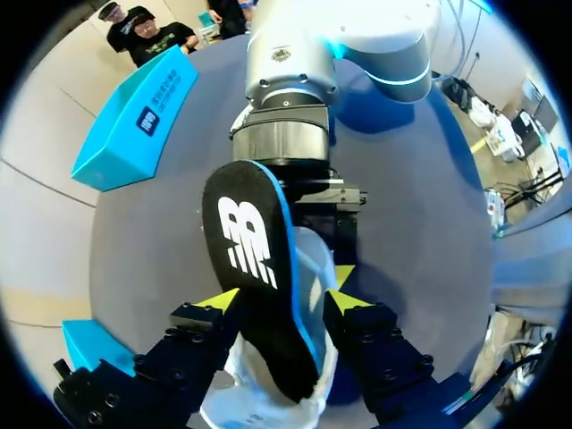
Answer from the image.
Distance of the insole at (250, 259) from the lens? 11.2 centimetres
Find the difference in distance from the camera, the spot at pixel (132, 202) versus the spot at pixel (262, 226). 22.0 centimetres
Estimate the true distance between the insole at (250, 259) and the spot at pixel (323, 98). 15.5 centimetres
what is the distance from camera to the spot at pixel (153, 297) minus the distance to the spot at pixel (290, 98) 11.8 centimetres
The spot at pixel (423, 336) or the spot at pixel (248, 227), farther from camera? the spot at pixel (423, 336)
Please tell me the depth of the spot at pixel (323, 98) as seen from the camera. 15.1 centimetres
